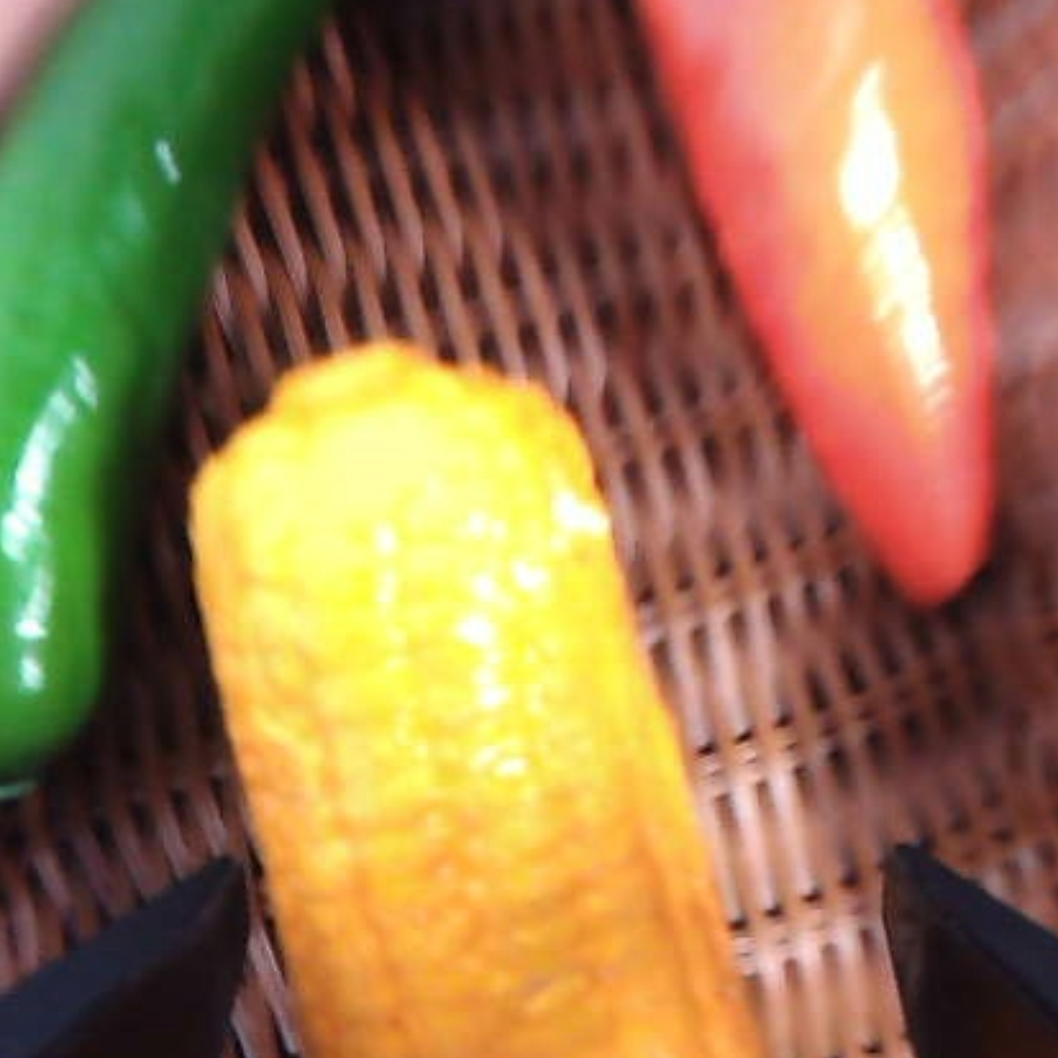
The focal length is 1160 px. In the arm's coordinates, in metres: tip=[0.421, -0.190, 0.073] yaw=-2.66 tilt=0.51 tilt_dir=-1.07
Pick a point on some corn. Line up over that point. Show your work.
Corn: at (488, 833)
Going straight down, the gripper lands at: (579, 883)
Error right in the picture ≈ -0.008 m
Error up in the picture ≈ 0.006 m
Picture right, in the arm's axes = (cos(yaw), sin(yaw)) = (cos(-2.66), sin(-2.66)) = (-0.886, -0.463)
Picture up, in the arm's axes = (-sin(yaw), cos(yaw)) = (0.463, -0.886)
Move = error right × picture right + error up × picture up = -0.008 × (-0.886, -0.463) + 0.006 × (0.463, -0.886) = (0.010, -0.002) m
Target = tip + move = (0.421, -0.190) + (0.010, -0.002) = (0.431, -0.192) m
Length of the move = √(0.010² + (-0.002)²) = 0.010 m
Lined up already (within 0.02 m)? 0.010 < 0.02, so yes
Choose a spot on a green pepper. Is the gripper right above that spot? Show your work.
Green pepper: at (39, 449)
Going straight down, the gripper lands at: (579, 883)
Error right in the picture ≈ -0.060 m
Error up in the picture ≈ 0.048 m
Picture right, in the arm's axes = (cos(yaw), sin(yaw)) = (cos(-2.66), sin(-2.66)) = (-0.886, -0.463)
Picture up, in the arm's axes = (-sin(yaw), cos(yaw)) = (0.463, -0.886)
Move = error right × picture right + error up × picture up = -0.060 × (-0.886, -0.463) + 0.048 × (0.463, -0.886) = (0.075, -0.015) m
Target = tip + move = (0.421, -0.190) + (0.075, -0.015) = (0.496, -0.205) m
Length of the move = √(0.075² + (-0.015)²) = 0.076 m
Lined up (within 0.02 m)? 0.076 ≥ 0.02, so no
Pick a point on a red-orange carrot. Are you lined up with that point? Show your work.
Red-orange carrot: at (846, 244)
Going straight down, the gripper lands at: (579, 883)
Error right in the picture ≈ 0.032 m
Error up in the picture ≈ 0.071 m
Picture right, in the arm's axes = (cos(yaw), sin(yaw)) = (cos(-2.66), sin(-2.66)) = (-0.886, -0.463)
Picture up, in the arm's axes = (-sin(yaw), cos(yaw)) = (0.463, -0.886)
Move = error right × picture right + error up × picture up = 0.032 × (-0.886, -0.463) + 0.071 × (0.463, -0.886) = (0.005, -0.078) m
Target = tip + move = (0.421, -0.190) + (0.005, -0.078) = (0.426, -0.268) m
Length of the move = √(0.005² + (-0.078)²) = 0.078 m
Lined up (within 0.02 m)? 0.078 ≥ 0.02, so no
